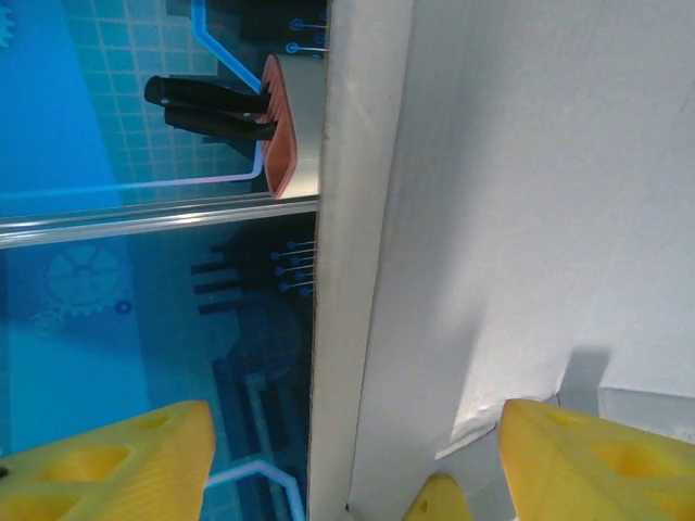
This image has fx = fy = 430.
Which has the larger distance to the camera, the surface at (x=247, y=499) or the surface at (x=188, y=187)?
The surface at (x=188, y=187) is the more distant one.
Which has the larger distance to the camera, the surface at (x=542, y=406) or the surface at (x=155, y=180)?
The surface at (x=155, y=180) is the more distant one.
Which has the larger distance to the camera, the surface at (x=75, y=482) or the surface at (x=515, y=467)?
The surface at (x=515, y=467) is the more distant one.
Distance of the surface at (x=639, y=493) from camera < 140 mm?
yep
